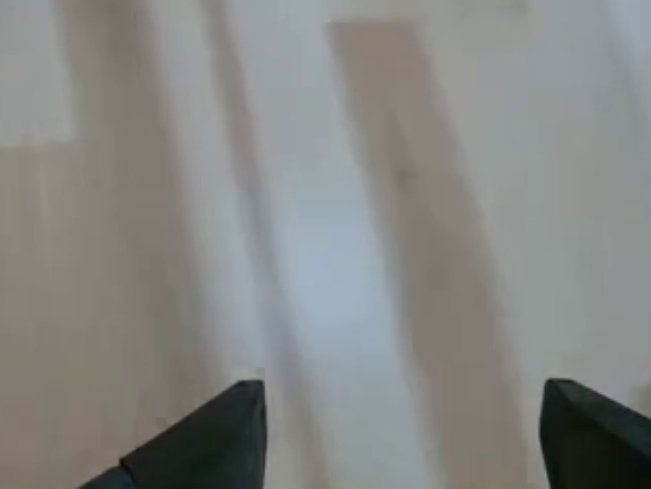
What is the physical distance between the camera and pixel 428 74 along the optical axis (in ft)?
0.814

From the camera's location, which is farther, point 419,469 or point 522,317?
point 522,317

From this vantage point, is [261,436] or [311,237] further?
[311,237]

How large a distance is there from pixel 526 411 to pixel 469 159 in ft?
0.307

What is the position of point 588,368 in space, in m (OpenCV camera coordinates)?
(0.098, 0.046, 0.243)

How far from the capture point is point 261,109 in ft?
0.727

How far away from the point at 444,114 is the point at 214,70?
84mm

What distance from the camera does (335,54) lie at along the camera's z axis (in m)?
0.236

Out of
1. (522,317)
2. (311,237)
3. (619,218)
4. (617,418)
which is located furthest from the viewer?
(619,218)

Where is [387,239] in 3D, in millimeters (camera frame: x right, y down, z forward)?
(21, -1, 226)

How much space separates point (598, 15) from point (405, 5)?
0.307 feet

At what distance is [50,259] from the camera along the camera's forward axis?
0.187m

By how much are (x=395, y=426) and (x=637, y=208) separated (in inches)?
5.54

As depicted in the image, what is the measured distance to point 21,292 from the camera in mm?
183

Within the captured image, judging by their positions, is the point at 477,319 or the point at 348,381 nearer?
the point at 348,381

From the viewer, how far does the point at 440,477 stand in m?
0.212

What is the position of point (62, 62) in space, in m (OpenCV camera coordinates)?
(-0.078, -0.053, 0.202)

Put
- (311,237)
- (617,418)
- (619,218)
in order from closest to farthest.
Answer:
1. (617,418)
2. (311,237)
3. (619,218)

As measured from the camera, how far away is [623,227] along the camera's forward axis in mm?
265

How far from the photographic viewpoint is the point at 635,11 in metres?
0.295

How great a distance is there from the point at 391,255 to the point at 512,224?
0.052m

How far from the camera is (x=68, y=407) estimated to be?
0.590 feet

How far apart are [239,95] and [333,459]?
0.393ft
